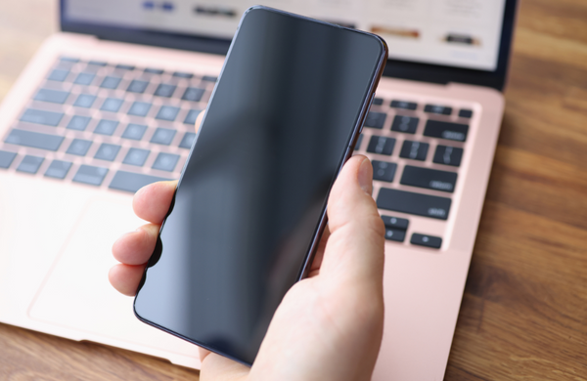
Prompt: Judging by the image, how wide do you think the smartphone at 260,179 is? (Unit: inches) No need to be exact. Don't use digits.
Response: Three inches.

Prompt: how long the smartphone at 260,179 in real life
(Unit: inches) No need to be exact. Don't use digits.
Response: Six inches.

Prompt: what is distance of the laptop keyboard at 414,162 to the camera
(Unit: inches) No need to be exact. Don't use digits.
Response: Sixteen inches.

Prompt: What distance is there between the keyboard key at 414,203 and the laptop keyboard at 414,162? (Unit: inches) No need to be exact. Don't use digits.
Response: One inch.

